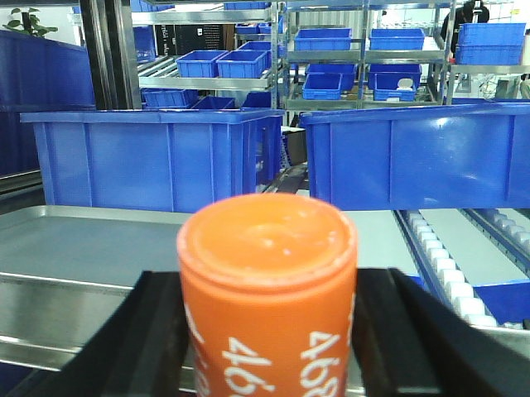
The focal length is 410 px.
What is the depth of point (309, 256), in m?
0.089
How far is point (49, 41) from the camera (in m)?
1.012
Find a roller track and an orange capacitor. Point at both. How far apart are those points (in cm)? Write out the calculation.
Roller track: at (446, 265), depth ≈ 50.3 cm
Orange capacitor: at (267, 249), depth ≈ 9.1 cm
Difference across the image ≈ 23.7 cm
Depth difference = 50.3 - 9.1 = 41.2 cm
Distance = sqrt(difference across the image^2 + depth difference^2) = sqrt(23.7^2 + 41.2^2) = 47.5 cm
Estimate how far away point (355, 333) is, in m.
0.102
